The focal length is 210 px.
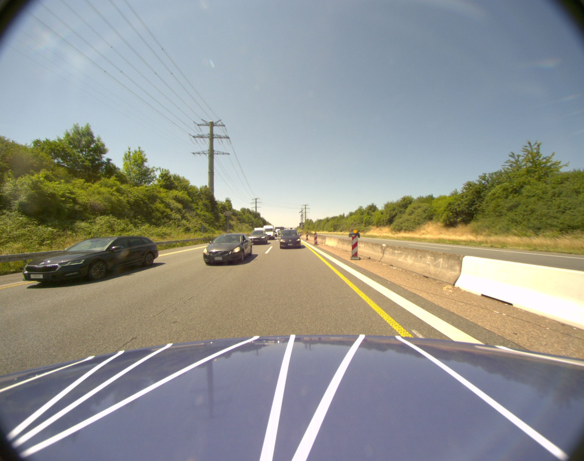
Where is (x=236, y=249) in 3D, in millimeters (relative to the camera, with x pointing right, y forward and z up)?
(-2663, 9685, -788)

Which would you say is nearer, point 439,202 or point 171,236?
point 171,236

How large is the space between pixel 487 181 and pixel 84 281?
4357 cm

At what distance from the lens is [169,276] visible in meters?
7.86

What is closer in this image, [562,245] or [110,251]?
[110,251]

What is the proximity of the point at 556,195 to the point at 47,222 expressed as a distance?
1761 inches

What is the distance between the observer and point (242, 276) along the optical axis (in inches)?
296

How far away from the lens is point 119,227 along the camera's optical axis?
19.7m

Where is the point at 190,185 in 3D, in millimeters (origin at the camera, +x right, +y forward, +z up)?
(-25965, 51784, 11893)

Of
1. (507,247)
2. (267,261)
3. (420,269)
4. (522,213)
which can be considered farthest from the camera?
(522,213)

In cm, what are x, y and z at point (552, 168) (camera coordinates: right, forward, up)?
(3193, 2526, 798)

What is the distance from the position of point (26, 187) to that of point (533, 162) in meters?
48.9

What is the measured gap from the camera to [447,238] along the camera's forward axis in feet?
90.5

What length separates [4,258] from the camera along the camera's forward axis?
29.7ft

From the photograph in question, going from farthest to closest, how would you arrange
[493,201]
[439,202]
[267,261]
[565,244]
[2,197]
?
[439,202]
[493,201]
[565,244]
[2,197]
[267,261]

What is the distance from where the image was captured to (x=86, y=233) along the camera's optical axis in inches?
626

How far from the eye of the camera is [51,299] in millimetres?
5544

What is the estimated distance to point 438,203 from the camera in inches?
1392

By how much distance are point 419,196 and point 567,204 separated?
96.0 feet

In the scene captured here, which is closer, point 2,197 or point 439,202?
point 2,197

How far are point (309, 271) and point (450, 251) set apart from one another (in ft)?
46.9

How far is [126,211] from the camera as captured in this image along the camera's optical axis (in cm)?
2256

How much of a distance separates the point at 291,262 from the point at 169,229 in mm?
23968
